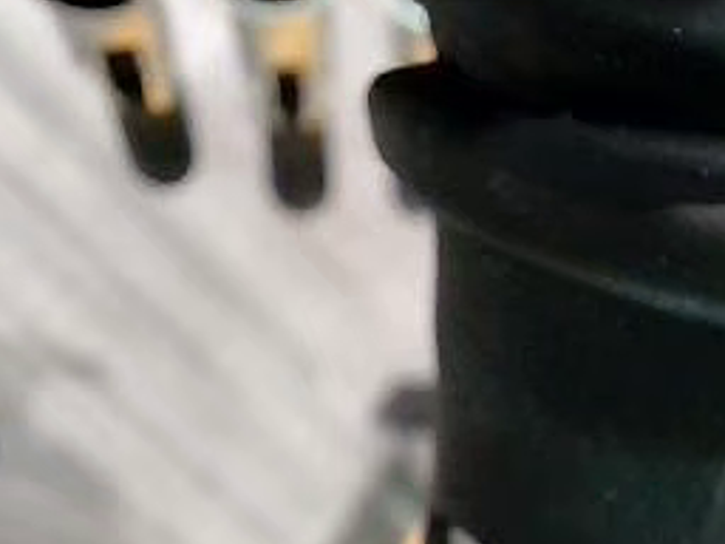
**How far is pixel 52,321 from where the picture was taken? Reply in plain English.**
Roughly 23.8 inches from the viewpoint.

**Please tell me whether pixel 335,259 or pixel 525,474 is farther from the camera. Reply in plain English.**
That would be pixel 335,259.

**How much extra depth does pixel 284,522 have over pixel 604,375? Reply in plain English.**
The gap is 24.3 inches.

**Checking: how far is pixel 361,488 from my camera right now? Reply in plain English.**
29.3 inches, roughly.

**depth of pixel 627,494
Reply in plain English.**
I'd estimate 3.2 inches.

